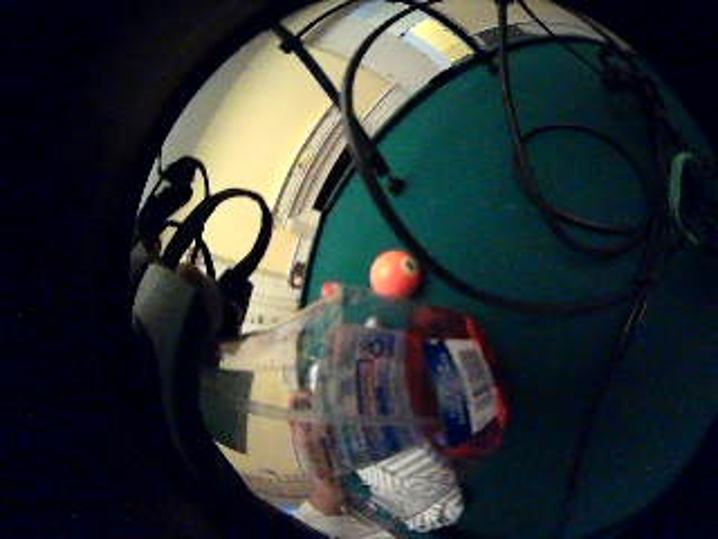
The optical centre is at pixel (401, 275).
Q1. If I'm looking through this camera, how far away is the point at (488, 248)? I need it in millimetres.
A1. 159 millimetres

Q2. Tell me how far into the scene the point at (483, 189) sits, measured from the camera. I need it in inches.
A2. 6.9 inches

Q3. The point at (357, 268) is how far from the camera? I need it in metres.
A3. 0.391 metres

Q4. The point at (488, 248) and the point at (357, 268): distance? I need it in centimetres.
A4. 30.0 centimetres

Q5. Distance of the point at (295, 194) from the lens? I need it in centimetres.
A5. 211.8 centimetres

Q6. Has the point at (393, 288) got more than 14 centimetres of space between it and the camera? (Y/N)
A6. Y

